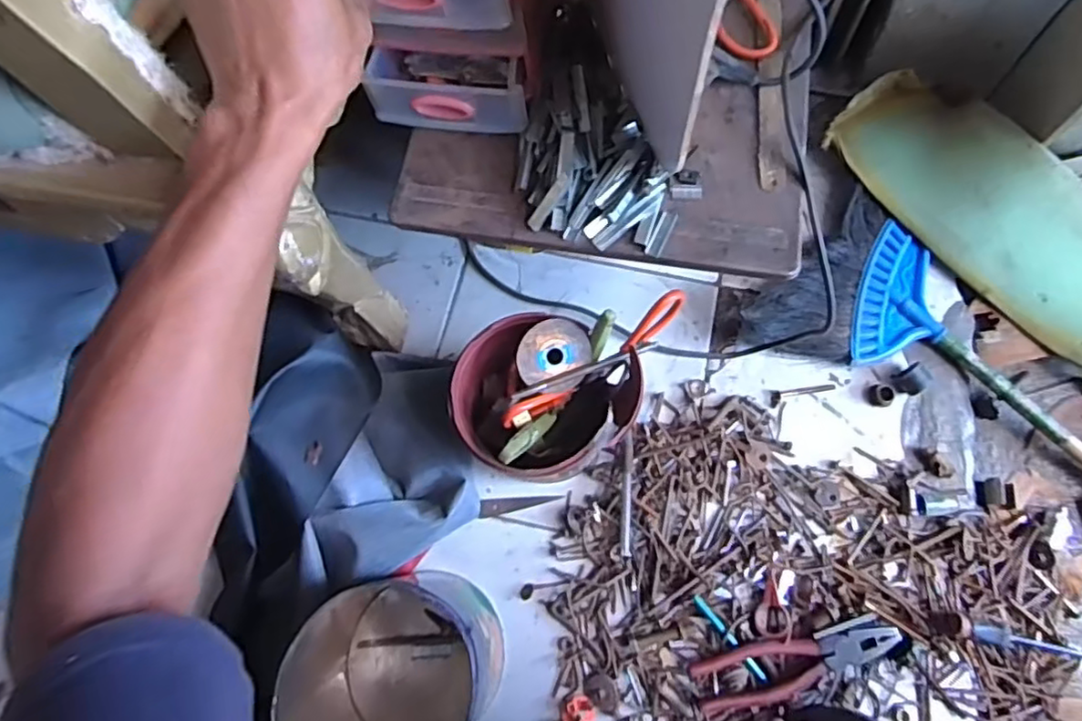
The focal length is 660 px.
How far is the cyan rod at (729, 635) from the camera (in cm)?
61.9
